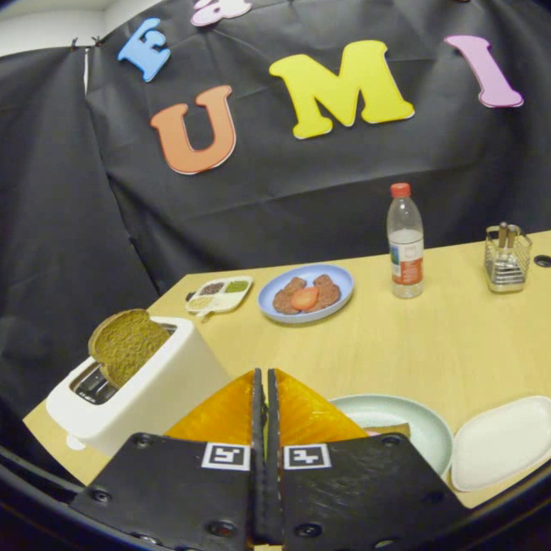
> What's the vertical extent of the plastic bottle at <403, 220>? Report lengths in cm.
Around 22.7 cm
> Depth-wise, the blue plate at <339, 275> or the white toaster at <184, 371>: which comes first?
The white toaster
